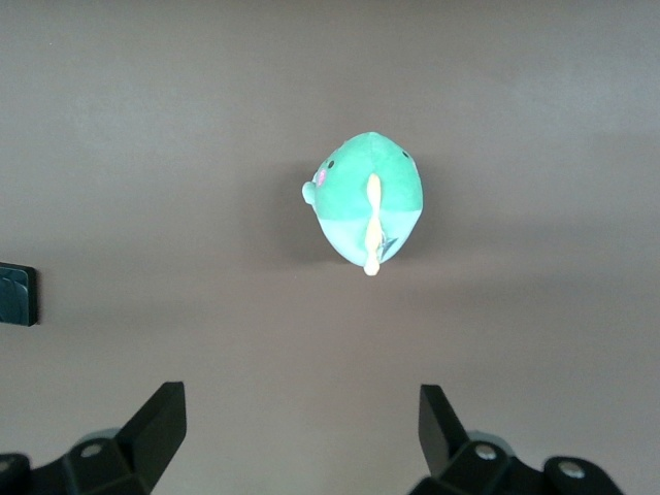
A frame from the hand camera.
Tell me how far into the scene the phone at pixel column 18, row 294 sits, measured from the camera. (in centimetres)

55.4 cm, roughly.

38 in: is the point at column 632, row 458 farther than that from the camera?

No

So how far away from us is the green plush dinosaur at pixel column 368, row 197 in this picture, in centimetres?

Looks like 34.5 cm.

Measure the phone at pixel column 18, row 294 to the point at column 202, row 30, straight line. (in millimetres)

440 mm or so.

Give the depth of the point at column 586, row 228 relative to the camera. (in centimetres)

It's 52.9 cm away.

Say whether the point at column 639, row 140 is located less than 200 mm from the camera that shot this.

No

